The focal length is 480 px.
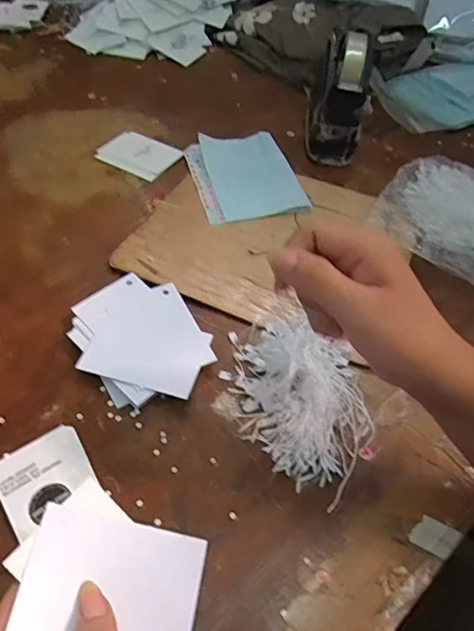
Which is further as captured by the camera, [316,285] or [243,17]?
[243,17]

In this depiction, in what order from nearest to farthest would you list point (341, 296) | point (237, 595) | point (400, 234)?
point (341, 296), point (237, 595), point (400, 234)

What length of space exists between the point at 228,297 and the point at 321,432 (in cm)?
16.2

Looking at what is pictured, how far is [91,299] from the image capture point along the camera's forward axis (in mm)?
455

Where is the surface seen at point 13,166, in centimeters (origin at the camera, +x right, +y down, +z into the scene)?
(-27.8, -18.6, 60.0)

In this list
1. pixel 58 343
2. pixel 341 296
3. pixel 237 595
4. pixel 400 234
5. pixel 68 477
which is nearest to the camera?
pixel 341 296

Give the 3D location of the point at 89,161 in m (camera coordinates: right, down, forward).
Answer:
(-0.188, -0.197, 0.615)

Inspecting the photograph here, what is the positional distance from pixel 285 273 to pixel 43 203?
404mm

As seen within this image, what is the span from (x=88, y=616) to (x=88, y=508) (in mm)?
54

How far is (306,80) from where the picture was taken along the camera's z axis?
0.75 metres

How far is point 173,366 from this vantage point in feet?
1.37

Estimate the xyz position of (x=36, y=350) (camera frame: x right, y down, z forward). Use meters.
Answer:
(-0.181, 0.032, 0.438)

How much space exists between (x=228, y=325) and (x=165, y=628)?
0.25m

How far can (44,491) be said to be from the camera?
1.165 ft

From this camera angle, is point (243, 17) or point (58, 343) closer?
point (58, 343)

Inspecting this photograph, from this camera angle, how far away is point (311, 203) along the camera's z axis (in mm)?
575

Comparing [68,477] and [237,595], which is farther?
[68,477]

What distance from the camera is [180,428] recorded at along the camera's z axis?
39.5cm

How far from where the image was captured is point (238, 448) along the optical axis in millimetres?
388

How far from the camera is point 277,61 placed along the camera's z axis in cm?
79.1

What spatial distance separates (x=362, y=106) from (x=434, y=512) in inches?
17.83

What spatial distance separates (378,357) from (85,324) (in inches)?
10.79

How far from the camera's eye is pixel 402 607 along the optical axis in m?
0.33
